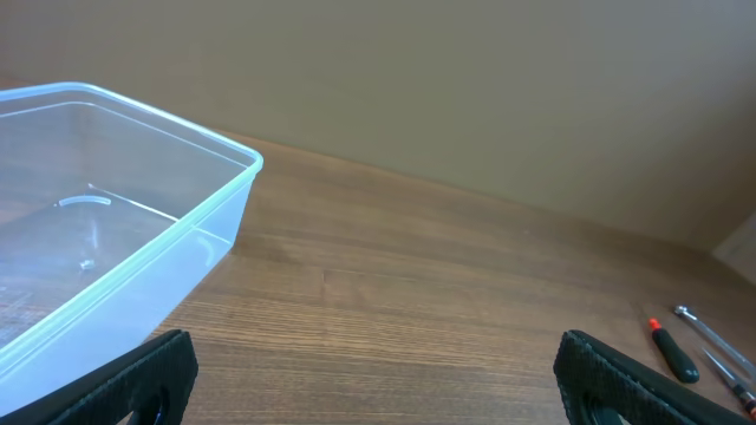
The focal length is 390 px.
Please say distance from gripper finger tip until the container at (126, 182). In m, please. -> Around 0.365 metres
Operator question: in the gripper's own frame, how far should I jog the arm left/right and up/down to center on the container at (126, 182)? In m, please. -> 0.240 metres left, 0.060 metres down
